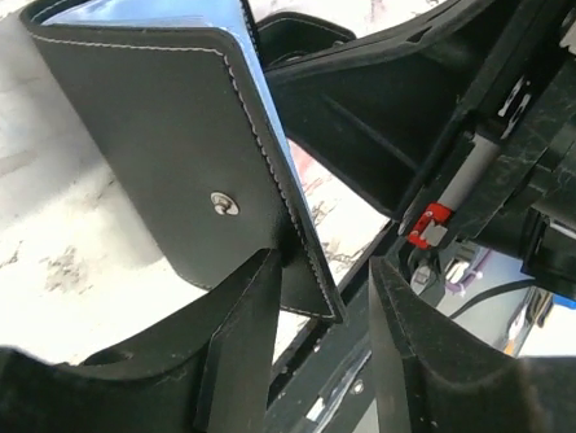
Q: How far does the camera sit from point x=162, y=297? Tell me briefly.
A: Depth: 0.218 m.
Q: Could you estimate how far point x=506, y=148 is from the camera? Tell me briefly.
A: I'd say 0.142 m.
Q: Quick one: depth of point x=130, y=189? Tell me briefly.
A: About 0.176 m from the camera.
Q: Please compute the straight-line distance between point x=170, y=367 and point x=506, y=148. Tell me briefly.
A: 0.114 m or so.
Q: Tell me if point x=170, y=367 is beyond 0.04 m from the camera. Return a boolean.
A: True
